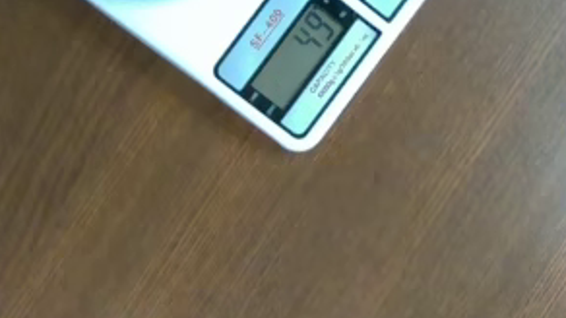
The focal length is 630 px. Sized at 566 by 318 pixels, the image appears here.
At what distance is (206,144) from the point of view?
328 millimetres

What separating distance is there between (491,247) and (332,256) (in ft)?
0.270

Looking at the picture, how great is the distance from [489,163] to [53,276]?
233 millimetres

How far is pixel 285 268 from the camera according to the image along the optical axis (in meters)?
0.322

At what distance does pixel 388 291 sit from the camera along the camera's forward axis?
32.1 centimetres

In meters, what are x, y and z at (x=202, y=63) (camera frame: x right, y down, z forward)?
(-0.039, -0.046, 0.310)

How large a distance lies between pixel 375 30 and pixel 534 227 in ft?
0.428

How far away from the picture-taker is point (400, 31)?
13.15 inches

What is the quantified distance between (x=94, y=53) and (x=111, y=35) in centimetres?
1.3

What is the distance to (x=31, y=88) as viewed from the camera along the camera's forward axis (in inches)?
13.07

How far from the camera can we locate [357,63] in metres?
0.317

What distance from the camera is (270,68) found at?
0.313m

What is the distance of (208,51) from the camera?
1.017 feet

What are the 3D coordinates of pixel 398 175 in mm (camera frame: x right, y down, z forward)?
(60, 9, 327)

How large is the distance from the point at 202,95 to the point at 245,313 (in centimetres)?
11.4

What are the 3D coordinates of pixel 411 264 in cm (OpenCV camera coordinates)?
(6.6, 5.5, 32.2)

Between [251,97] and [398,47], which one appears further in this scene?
[398,47]

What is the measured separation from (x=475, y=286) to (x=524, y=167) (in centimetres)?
6.6

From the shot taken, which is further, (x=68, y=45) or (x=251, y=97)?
(x=68, y=45)

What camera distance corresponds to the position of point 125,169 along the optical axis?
0.327 m
